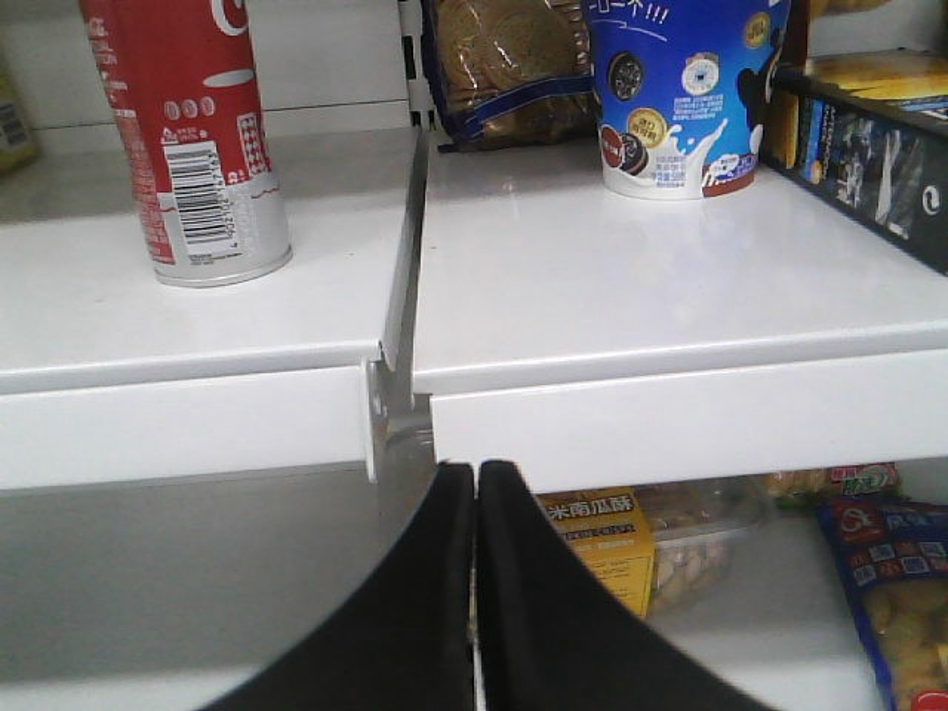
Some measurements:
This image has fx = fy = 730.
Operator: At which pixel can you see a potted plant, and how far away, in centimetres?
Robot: no potted plant visible
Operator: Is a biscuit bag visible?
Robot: yes
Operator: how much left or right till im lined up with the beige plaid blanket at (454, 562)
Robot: not visible
